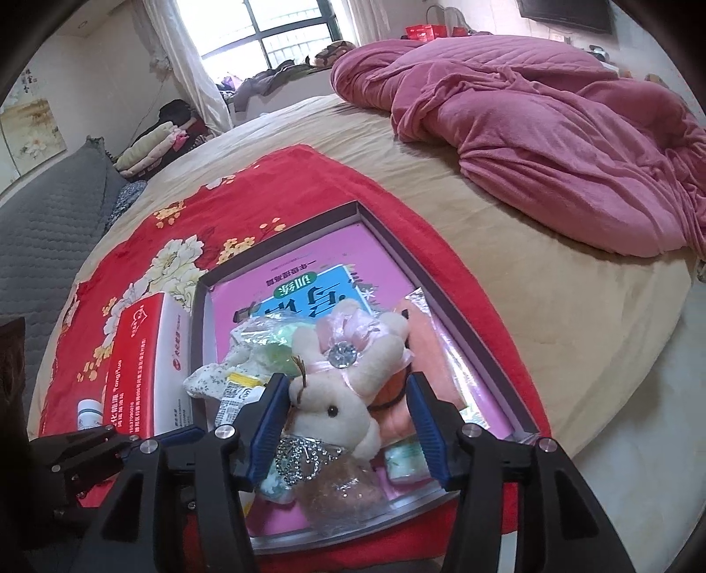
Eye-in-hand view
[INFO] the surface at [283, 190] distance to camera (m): 0.456
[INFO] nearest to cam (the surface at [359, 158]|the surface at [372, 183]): surface at [372, 183]
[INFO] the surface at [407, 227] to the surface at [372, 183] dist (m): 0.132
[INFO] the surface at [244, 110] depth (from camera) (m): 2.025
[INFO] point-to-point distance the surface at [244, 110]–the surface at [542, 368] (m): 3.001
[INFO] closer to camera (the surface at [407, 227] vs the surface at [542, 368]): surface at [542, 368]
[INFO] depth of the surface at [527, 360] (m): 0.184
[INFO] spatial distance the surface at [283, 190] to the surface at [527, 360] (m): 0.461
